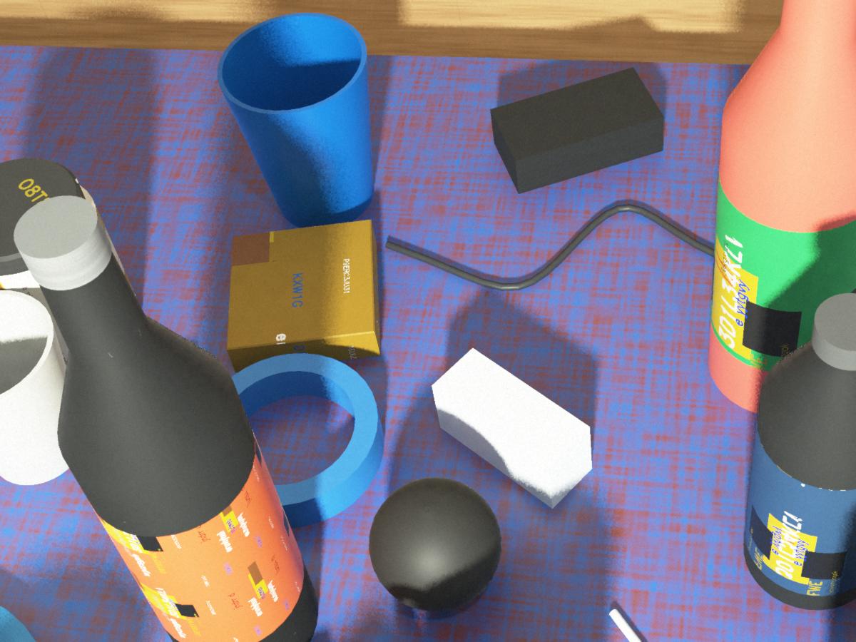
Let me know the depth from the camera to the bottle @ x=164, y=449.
Approx. 543 millimetres.
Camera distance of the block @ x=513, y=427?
Approx. 723 millimetres.
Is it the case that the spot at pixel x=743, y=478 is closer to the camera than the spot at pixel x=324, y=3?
Yes.
